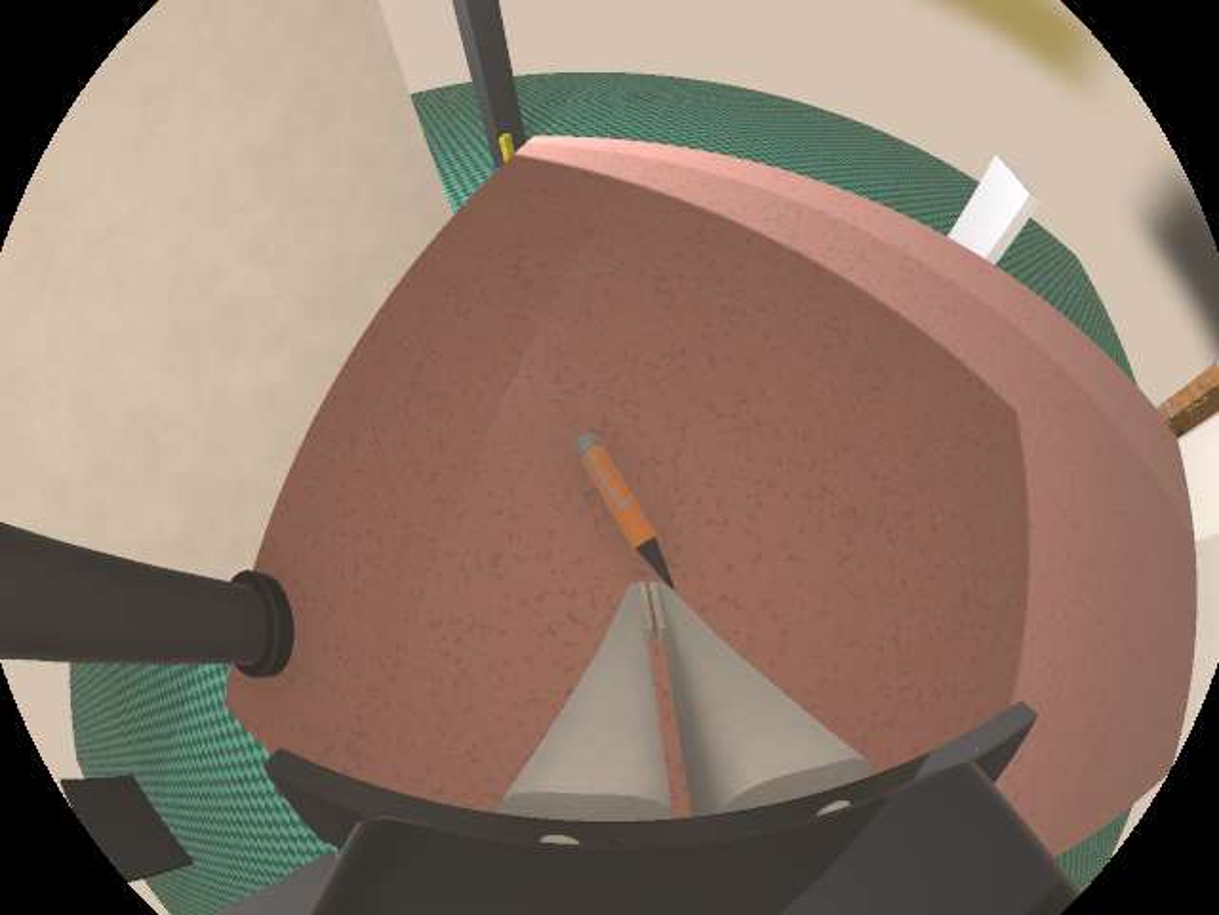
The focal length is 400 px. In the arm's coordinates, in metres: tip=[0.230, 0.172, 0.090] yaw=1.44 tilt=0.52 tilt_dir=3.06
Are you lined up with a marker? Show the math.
Marker: pixel (621, 504)
Going straight down, the gripper lands at: (638, 597)
Gap right in the picture: about -0.008 m
Gap up in the picture: about 0.054 m
Picture right, in the arm's axes = (cos(yaw), sin(yaw)) = (cos(1.44), sin(1.44)) = (0.130, 0.991)
Picture up, in the arm's axes = (-sin(yaw), cos(yaw)) = (-0.991, 0.130)
Move = gap right * picture right + gap up * picture up = -0.008 * (0.130, 0.991) + 0.054 * (-0.991, 0.130) = (-0.055, -0.001) m
Target = tip + move = (0.230, 0.172) + (-0.055, -0.001) = (0.175, 0.171) m
Length of the move = sqrt((-0.055)^2 + (-0.001)^2) = 0.055 m
Lined up (within 0.02 m)? 0.055 >= 0.02, so no
